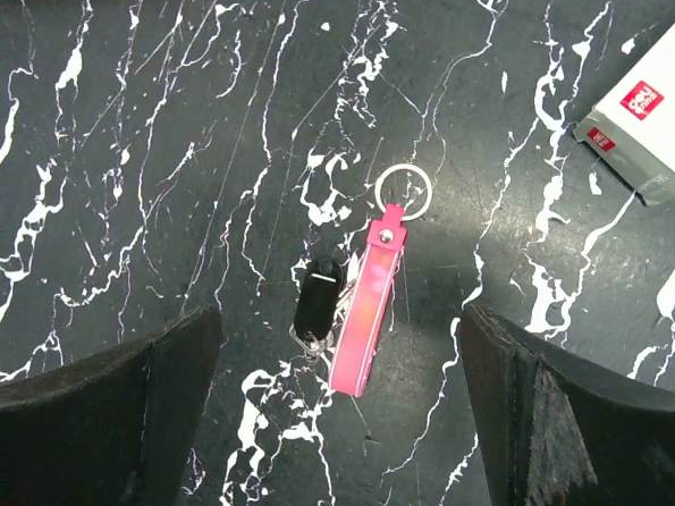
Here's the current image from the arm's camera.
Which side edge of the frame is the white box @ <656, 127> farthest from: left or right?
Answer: left
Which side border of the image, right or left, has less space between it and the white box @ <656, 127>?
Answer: right
